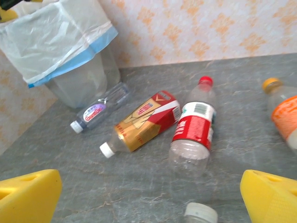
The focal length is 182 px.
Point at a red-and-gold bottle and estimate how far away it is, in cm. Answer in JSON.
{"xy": [141, 120], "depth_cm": 35.7}
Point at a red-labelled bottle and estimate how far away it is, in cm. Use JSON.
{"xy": [195, 126], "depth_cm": 30.6}
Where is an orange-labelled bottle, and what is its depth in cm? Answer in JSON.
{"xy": [284, 111], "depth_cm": 26.8}
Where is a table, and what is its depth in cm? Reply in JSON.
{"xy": [116, 183], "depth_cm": 34.3}
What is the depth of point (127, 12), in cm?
55.8
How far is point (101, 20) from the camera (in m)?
0.461
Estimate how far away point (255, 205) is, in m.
0.082
